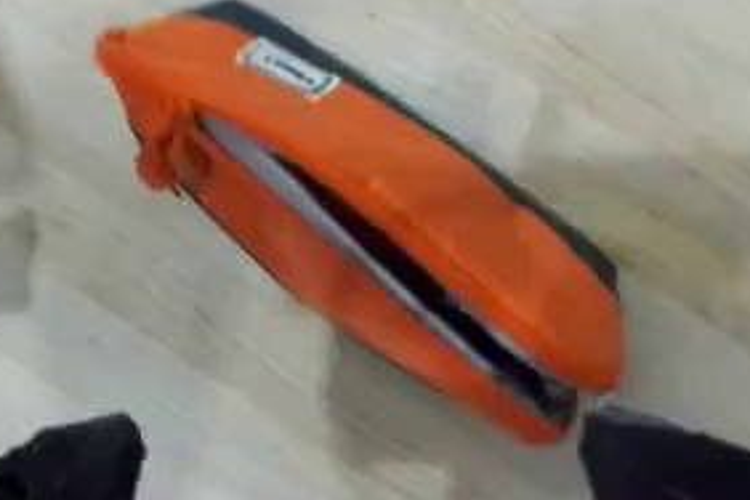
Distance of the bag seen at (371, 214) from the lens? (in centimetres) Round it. 32 cm
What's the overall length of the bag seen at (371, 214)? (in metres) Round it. 0.23 m
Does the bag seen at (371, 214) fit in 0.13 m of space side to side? yes
